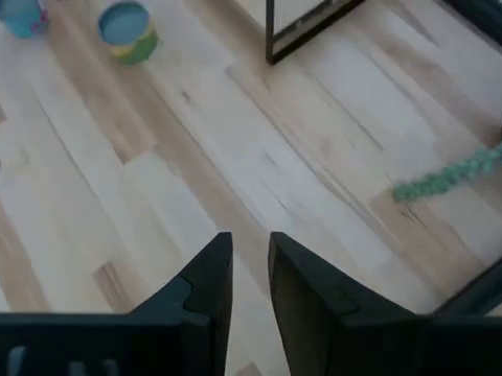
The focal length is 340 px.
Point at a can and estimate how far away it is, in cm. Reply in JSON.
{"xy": [128, 34], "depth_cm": 39.1}
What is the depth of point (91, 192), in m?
0.373
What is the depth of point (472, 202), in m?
0.320
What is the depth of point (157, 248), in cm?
34.6
